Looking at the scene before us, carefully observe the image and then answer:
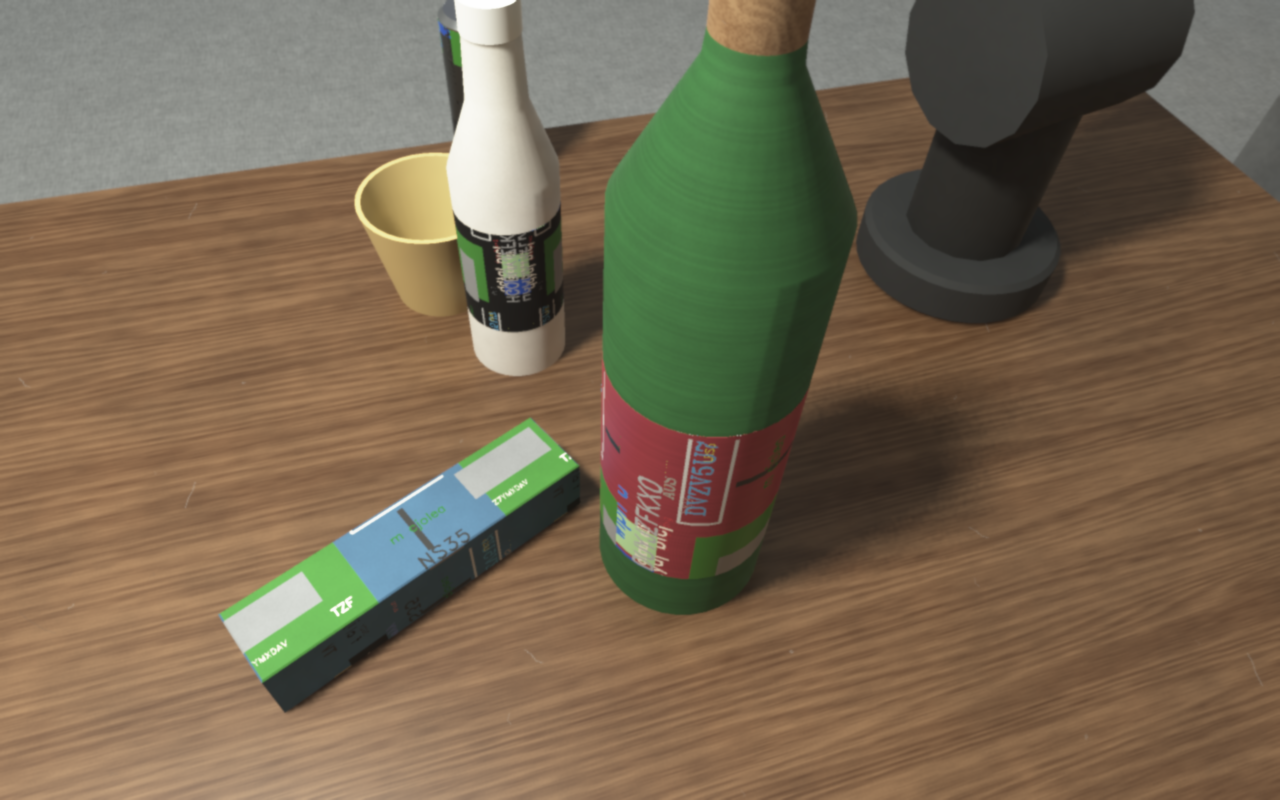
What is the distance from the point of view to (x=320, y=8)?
7.419ft

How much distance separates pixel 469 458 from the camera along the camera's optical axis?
0.463 meters

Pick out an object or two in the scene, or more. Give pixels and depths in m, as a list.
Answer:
- box [401,563]: 0.422 m

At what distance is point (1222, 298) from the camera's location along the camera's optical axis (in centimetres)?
62.9

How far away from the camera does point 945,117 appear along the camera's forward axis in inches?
20.50

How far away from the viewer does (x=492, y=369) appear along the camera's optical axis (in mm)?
554

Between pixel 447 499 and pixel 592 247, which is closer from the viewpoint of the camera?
pixel 447 499

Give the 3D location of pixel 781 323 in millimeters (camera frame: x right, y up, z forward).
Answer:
(47, 26, 290)

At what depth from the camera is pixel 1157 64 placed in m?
0.492

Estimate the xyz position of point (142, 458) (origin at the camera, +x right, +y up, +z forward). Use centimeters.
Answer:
(-28.7, -3.4, 50.0)

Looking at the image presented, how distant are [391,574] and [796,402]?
21.4cm

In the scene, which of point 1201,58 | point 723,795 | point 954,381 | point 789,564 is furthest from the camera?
point 1201,58

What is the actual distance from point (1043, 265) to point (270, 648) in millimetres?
525

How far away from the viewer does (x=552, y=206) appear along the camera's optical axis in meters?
0.469

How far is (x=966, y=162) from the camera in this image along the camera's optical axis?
54.2cm

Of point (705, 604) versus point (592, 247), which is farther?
point (592, 247)

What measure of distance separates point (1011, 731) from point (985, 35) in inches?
14.37

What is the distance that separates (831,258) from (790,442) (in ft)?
0.362
